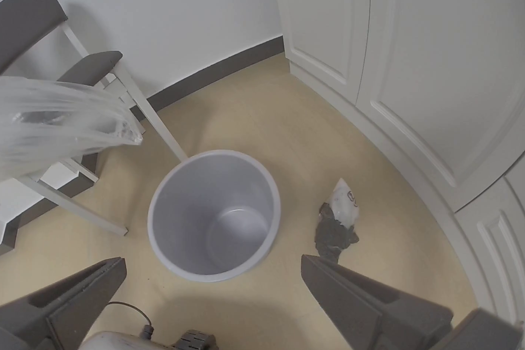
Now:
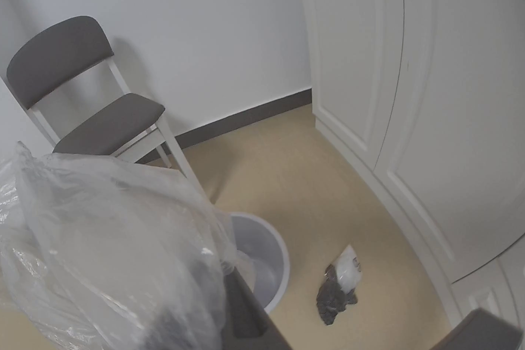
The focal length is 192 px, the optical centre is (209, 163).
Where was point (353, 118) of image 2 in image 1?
[328, 52]
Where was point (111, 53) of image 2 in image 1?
[65, 17]
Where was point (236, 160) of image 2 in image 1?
[211, 114]
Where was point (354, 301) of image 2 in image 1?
[355, 239]
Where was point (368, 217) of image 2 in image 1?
[355, 152]
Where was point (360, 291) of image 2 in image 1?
[359, 229]
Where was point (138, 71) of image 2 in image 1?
[97, 34]
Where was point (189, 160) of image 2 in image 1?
[163, 122]
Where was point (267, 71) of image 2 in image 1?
[234, 20]
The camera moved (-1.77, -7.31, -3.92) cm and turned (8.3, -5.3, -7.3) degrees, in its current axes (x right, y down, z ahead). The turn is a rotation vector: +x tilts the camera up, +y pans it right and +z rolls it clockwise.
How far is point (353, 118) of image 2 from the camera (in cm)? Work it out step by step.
In image 1: (328, 52)
Lens distortion: too large to triangulate
Depth by eye ≈ 51.7 cm
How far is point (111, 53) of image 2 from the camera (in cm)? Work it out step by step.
In image 1: (65, 17)
Lens distortion: too large to triangulate
Depth by eye ≈ 61.0 cm
